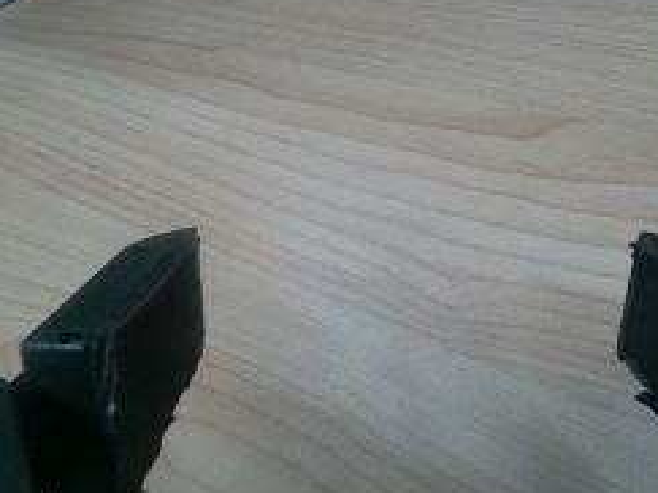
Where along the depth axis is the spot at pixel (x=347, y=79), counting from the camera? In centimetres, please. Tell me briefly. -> It's roughly 20.1 centimeters from the lens.
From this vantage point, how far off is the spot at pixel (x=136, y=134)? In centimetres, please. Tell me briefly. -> Close to 20.2 centimeters.
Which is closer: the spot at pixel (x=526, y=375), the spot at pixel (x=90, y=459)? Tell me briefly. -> The spot at pixel (x=90, y=459), it seems.
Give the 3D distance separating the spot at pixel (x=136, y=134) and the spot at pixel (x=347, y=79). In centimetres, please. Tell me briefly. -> ~7.4 centimeters
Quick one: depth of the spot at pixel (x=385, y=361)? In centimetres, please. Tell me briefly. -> Approximately 13.2 centimeters.
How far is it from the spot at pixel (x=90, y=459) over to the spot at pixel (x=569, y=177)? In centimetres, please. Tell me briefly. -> My estimate is 13.5 centimeters.
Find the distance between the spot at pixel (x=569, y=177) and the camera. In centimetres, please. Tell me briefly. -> 15.6 centimeters, roughly.
